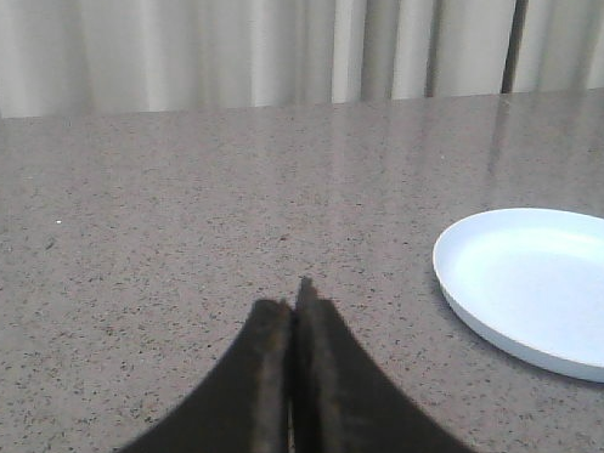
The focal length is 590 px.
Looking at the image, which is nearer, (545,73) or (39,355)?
(39,355)

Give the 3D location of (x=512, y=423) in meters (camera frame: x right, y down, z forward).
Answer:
(0.109, 0.102, 0.317)

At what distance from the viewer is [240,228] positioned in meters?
0.489

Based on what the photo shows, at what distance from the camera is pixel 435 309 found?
400 mm

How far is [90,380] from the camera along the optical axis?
338 mm

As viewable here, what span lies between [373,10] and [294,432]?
2.407 feet

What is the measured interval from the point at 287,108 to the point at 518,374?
1.639 feet

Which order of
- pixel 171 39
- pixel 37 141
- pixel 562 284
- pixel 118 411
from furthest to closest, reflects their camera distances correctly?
1. pixel 171 39
2. pixel 37 141
3. pixel 562 284
4. pixel 118 411

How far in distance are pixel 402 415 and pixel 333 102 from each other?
748 millimetres

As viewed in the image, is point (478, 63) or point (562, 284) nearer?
point (562, 284)

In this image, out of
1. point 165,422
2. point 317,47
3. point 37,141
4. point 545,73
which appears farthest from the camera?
point 545,73

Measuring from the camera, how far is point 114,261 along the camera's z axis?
1.455ft

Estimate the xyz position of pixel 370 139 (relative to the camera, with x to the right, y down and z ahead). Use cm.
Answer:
(7.7, -9.9, 67.3)

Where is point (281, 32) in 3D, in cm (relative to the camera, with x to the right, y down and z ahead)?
(-2.6, -24.5, 74.4)

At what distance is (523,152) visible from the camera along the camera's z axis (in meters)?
0.643

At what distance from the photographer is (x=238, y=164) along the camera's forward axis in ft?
1.990

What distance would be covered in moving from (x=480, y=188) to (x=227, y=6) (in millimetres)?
386

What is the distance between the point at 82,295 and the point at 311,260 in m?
0.164

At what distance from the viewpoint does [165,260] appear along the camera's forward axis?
0.446 meters

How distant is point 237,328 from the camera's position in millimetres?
386

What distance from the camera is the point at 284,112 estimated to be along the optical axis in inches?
29.67

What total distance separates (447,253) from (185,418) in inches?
15.08

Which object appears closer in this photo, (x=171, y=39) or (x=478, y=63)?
(x=171, y=39)
